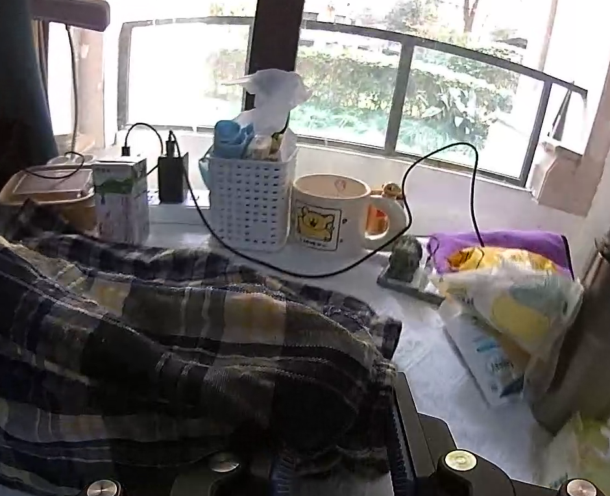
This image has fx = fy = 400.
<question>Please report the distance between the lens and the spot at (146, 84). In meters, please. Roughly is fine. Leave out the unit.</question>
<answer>2.00</answer>
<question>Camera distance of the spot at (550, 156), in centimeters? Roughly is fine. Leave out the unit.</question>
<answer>173</answer>
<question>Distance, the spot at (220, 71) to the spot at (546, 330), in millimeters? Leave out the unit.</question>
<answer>2074</answer>
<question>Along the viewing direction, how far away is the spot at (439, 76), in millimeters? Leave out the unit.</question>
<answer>1828</answer>
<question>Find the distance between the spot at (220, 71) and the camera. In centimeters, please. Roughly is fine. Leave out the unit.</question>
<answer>196</answer>
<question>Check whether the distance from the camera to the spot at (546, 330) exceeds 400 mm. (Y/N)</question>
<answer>N.</answer>
